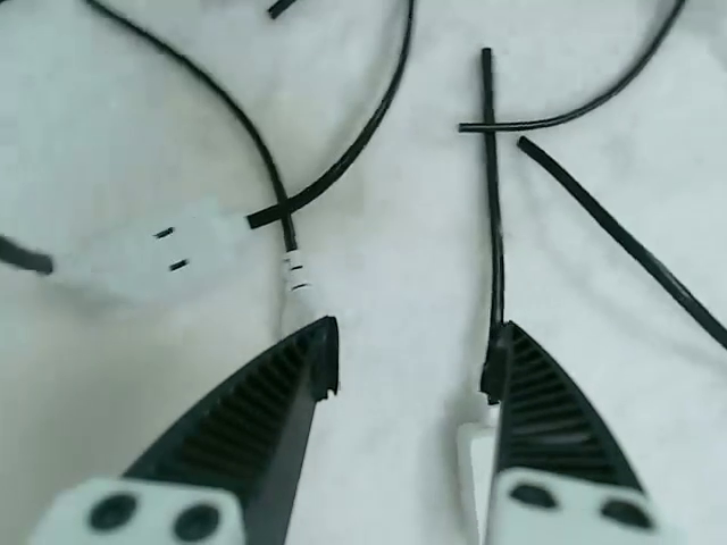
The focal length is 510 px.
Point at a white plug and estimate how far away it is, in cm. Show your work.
Location: (165, 256)
Edges: (80, 287), (246, 227)
Size in the image = √((246 - 80)² + (287 - 227)²) = 177 px
Real size ≈ 6.5 cm
Depth = focal length × real size / size in the image = 510 × 6.5 / 177 = 18.7 cm
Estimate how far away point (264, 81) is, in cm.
19.3
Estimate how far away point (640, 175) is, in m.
0.196
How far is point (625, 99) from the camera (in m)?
0.197
